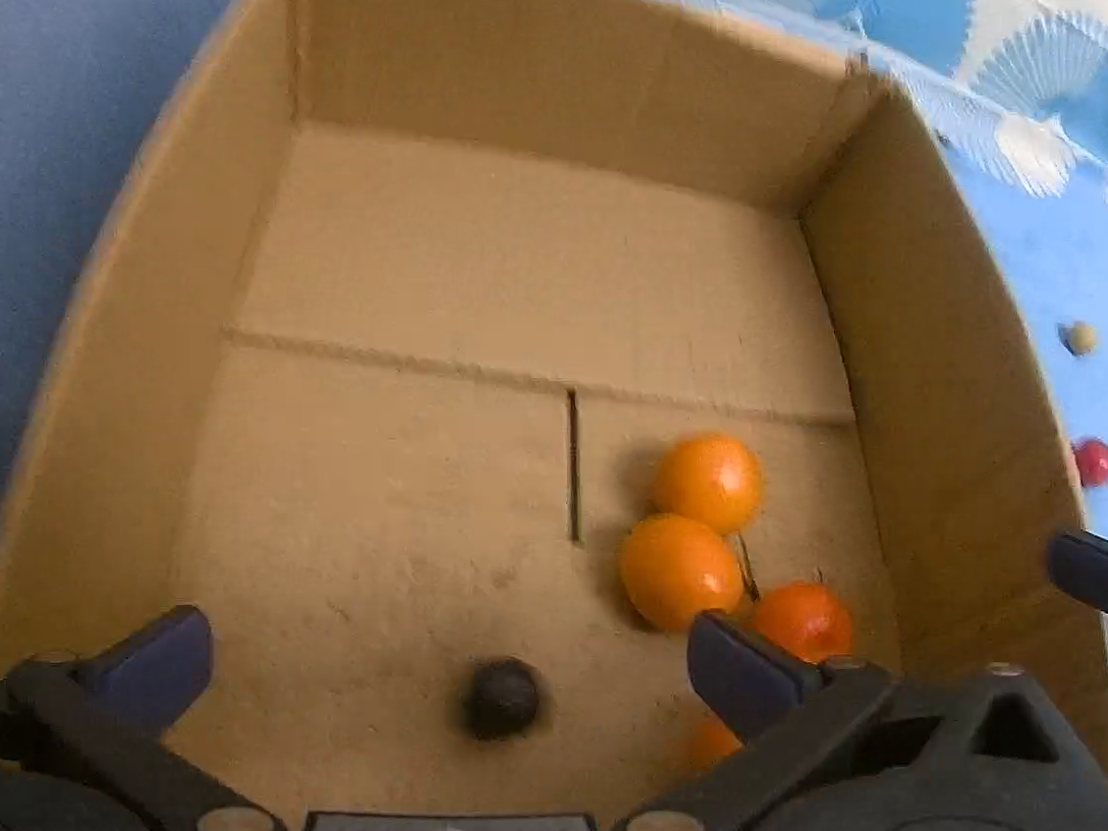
<question>hey which is further back, the brown cardboard box at [544, 67] or the small dark round fruit at [500, 697]</question>
<answer>brown cardboard box</answer>
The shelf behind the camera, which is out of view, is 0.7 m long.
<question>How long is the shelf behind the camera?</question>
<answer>0.7 m</answer>
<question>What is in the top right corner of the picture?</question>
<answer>It is a blue and white surface with a seashell pattern.</answer>
<question>the small dark round fruit at [500, 697], width
I need it in centimeters. Round it. Number only.</question>
<answer>3</answer>
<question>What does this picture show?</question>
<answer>It shows a view from above of an open container holding several round, fruit-like objects, with gripper fingers at the bottom and a blue patterned surface outside.</answer>
